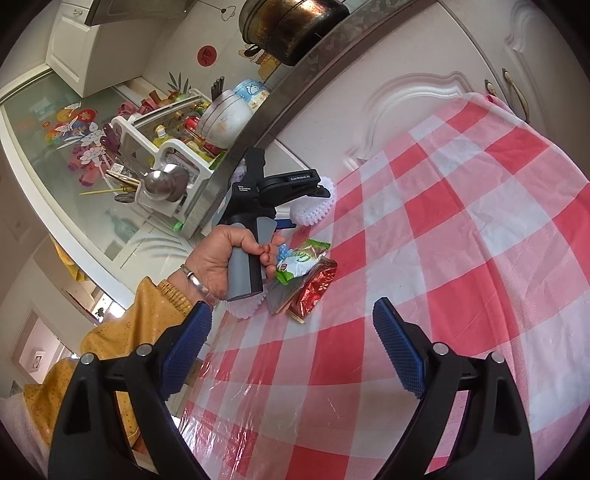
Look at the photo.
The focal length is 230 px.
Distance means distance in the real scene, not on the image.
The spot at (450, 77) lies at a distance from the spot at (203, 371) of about 68 cm.
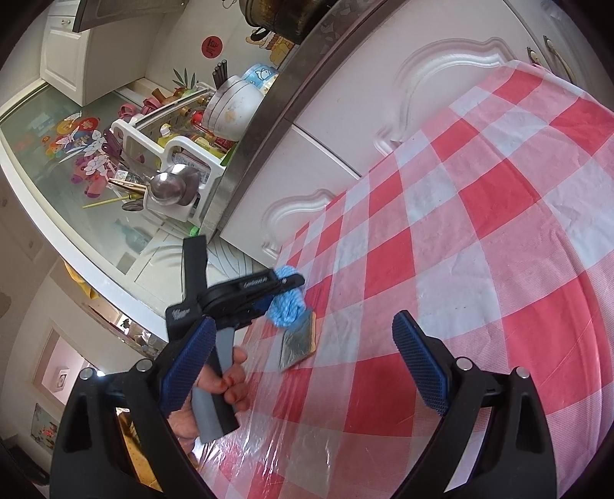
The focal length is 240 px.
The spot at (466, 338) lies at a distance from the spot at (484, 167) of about 14 cm.
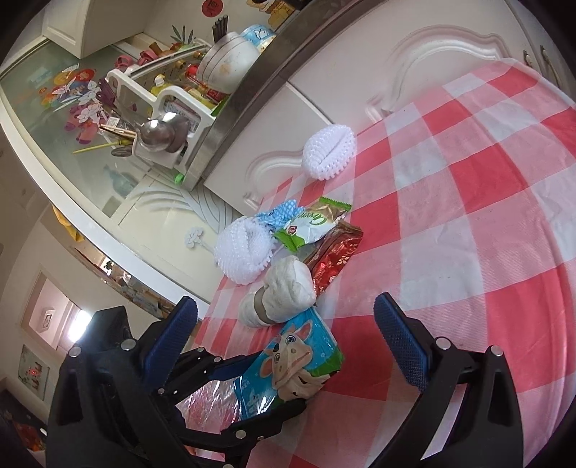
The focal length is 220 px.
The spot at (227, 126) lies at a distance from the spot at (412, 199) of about 36 cm.
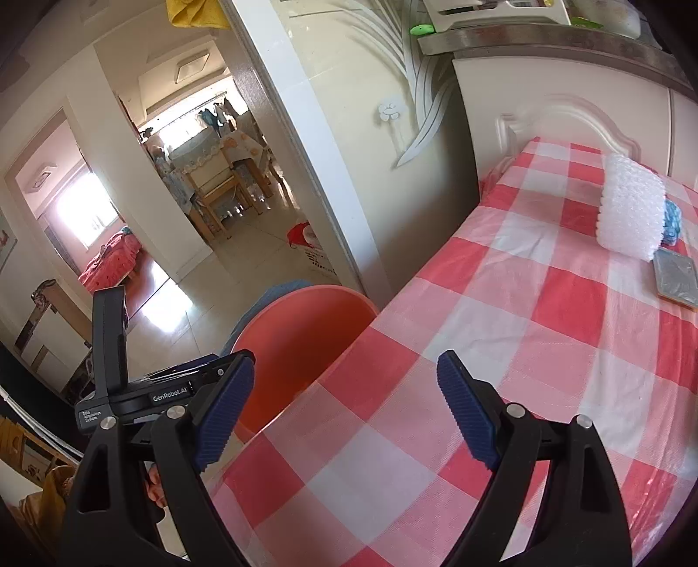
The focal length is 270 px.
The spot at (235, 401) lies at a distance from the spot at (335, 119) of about 40 cm.
